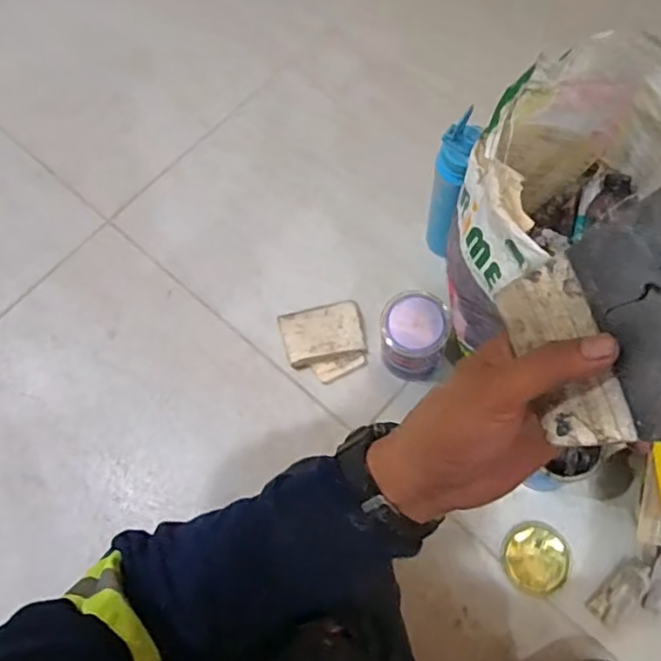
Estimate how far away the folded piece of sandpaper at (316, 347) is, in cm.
98.4
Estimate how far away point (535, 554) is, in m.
0.86
